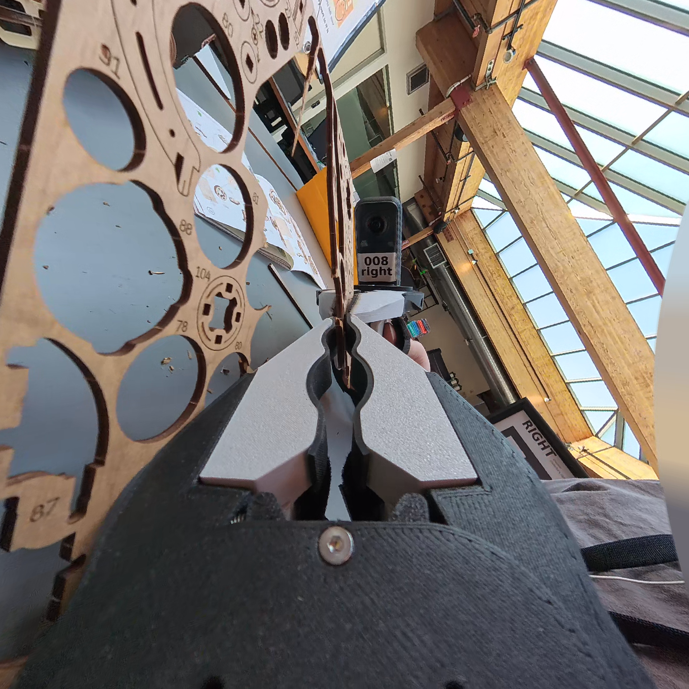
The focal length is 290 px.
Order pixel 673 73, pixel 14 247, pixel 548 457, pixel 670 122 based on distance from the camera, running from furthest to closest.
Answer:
1. pixel 670 122
2. pixel 673 73
3. pixel 548 457
4. pixel 14 247

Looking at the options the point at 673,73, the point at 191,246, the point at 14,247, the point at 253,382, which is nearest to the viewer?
the point at 14,247

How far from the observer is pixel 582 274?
3836 mm

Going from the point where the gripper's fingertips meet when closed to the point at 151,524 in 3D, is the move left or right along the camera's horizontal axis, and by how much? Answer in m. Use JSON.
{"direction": "left", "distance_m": 0.038}

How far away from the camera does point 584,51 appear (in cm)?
368.6

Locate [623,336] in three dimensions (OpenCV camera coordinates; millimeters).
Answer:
(3554, -103, 3682)

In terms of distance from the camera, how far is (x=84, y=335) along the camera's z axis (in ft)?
0.318

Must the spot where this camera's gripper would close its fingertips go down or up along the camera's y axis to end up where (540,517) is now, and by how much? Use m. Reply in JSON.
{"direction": "down", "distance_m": 0.049}

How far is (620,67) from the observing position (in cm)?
358.0

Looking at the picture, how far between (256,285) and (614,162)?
21.406 ft

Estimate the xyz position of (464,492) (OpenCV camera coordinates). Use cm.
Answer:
(2.6, 3.2, 6.2)

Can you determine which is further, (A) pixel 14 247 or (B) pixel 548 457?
(B) pixel 548 457

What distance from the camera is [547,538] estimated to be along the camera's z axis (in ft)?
0.178

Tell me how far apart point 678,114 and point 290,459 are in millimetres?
6010

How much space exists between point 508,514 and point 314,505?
5.41 inches

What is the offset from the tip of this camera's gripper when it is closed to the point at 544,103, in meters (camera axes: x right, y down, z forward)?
(3.142, -3.758, 4.379)

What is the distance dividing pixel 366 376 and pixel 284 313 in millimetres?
191

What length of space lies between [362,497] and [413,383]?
16.8cm

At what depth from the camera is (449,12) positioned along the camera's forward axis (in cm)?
394.4

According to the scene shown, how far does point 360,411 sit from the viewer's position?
0.081 meters

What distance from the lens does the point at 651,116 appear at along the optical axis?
3.697 meters

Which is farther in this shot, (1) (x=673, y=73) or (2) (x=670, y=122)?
(2) (x=670, y=122)

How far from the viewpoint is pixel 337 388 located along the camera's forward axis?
0.317m

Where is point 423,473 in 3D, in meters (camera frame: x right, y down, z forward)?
(0.018, 0.029, 0.065)

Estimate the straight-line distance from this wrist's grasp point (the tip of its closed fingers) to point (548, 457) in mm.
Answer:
781

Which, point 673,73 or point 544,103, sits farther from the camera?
point 544,103

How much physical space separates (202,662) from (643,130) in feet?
20.576
